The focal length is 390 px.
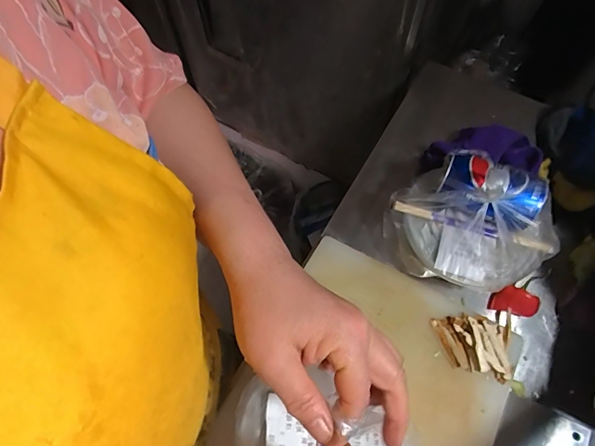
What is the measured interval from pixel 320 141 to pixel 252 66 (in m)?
0.24

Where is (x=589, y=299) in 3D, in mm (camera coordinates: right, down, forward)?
(376, 99, 507)

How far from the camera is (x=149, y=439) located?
8.22 inches

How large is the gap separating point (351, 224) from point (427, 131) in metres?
0.25

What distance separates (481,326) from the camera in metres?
0.48

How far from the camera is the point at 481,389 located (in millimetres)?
450

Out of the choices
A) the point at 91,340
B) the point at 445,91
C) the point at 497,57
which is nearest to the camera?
the point at 91,340

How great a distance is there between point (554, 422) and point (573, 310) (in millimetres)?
144

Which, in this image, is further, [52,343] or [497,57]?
[497,57]

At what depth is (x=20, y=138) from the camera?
0.533 ft

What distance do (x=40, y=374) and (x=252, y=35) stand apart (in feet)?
2.85

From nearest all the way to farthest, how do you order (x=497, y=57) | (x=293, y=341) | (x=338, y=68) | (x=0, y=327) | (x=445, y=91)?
(x=0, y=327)
(x=293, y=341)
(x=445, y=91)
(x=338, y=68)
(x=497, y=57)

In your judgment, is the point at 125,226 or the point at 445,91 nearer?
the point at 125,226

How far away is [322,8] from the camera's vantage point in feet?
2.48

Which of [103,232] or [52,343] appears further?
[103,232]

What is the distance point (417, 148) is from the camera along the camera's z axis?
62.4 cm

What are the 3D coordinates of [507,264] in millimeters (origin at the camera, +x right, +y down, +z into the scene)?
(232, 46, 435)

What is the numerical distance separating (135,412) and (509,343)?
45.0 cm

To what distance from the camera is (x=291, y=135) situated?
105.2 cm

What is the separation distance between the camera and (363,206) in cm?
57.8

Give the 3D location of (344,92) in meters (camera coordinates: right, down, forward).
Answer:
(0.104, -0.290, 0.872)

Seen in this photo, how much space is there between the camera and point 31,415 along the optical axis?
15.0 centimetres

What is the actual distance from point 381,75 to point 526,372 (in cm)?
56.9
